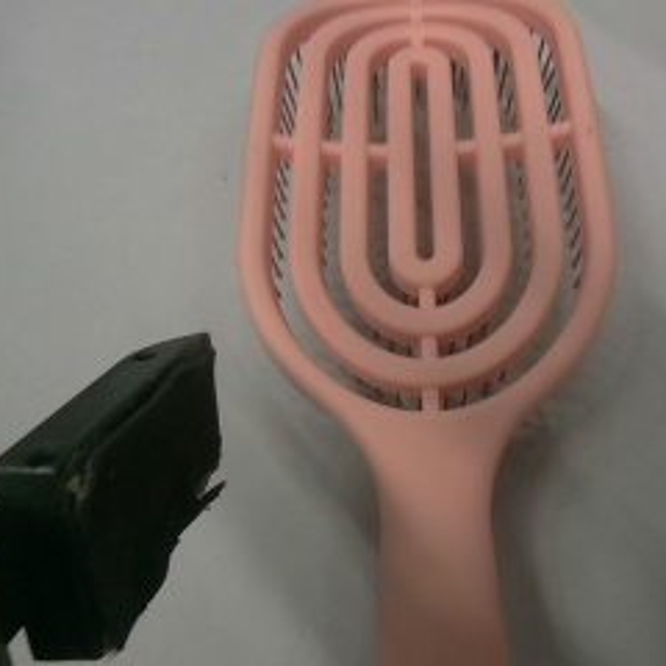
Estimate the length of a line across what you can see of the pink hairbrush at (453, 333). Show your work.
Physical span ≈ 6.1 cm
Opposite edges: (262, 333), (592, 333)
Apparent span = 592 − 262 = 330 px
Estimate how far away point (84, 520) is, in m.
0.060
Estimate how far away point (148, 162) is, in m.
0.171
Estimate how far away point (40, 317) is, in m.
0.153
